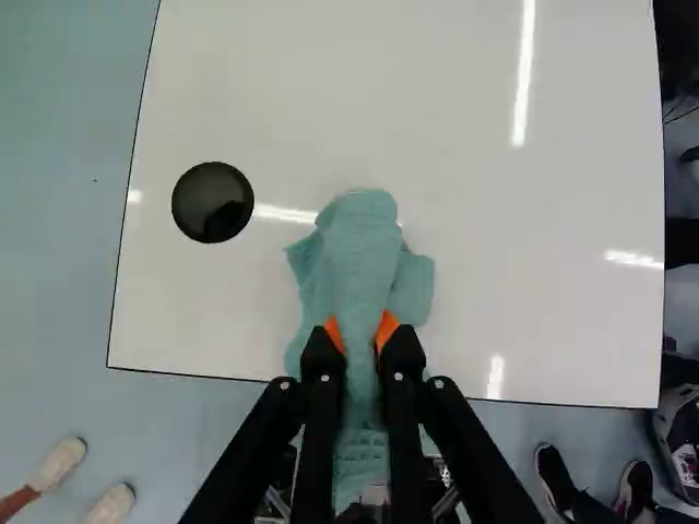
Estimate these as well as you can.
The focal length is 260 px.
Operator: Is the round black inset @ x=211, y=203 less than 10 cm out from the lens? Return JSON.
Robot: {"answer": false}
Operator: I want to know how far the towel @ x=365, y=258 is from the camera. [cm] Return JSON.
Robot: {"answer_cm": 15.0}
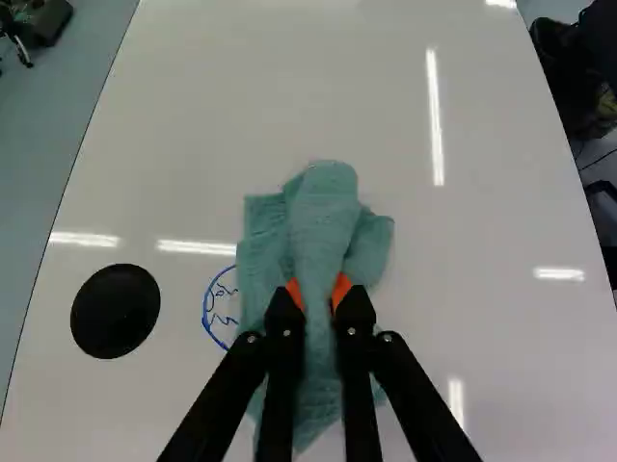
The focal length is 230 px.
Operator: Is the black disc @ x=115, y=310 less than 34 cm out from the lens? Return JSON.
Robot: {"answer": true}
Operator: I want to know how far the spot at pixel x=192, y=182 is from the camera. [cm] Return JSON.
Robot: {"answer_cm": 25.5}
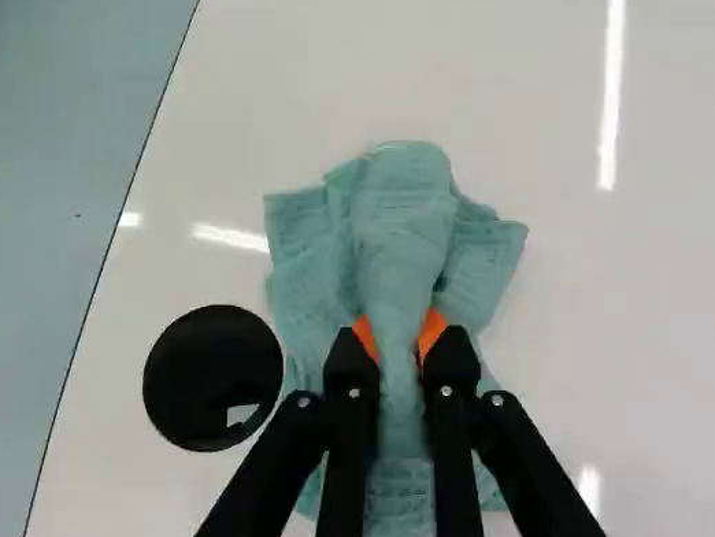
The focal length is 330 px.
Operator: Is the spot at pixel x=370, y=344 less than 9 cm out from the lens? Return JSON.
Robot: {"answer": false}
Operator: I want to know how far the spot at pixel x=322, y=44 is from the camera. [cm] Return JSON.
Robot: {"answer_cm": 26.5}
